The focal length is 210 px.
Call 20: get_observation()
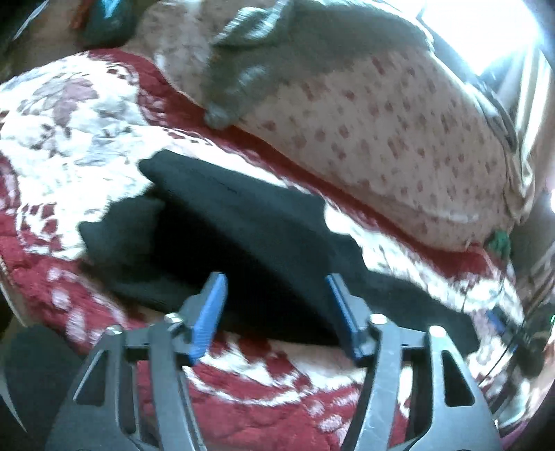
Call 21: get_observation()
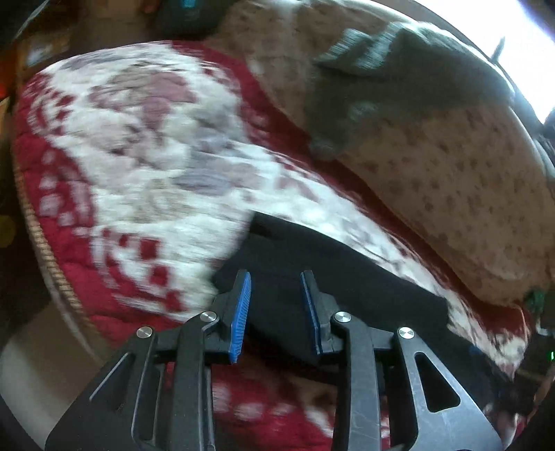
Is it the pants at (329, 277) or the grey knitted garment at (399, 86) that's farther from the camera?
grey knitted garment
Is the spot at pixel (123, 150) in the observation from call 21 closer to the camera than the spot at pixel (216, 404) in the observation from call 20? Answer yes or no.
No.
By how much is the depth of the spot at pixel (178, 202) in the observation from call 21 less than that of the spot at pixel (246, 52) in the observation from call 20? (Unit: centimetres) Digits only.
15.5
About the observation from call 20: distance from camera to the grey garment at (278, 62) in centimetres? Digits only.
37.6
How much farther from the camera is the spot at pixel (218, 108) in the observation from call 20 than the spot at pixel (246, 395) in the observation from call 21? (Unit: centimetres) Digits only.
28.2
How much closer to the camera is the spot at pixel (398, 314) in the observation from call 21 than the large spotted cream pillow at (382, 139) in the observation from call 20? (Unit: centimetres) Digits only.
27.2
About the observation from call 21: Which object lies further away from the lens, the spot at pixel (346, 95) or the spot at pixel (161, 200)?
spot at pixel (346, 95)
